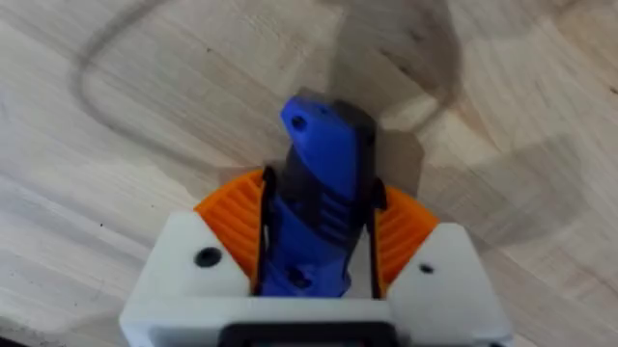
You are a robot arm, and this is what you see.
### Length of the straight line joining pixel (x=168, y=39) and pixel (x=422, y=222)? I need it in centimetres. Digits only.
14.4

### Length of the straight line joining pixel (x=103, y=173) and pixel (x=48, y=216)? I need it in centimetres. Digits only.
5.2

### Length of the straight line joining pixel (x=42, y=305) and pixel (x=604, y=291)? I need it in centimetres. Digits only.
39.9

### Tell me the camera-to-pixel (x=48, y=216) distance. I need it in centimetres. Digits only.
21.4

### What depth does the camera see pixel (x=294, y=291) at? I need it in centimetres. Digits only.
18.7

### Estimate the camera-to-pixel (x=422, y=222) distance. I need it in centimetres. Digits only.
16.6

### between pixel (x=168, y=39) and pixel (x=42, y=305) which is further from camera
pixel (x=42, y=305)

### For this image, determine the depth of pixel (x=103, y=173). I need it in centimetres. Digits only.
19.8

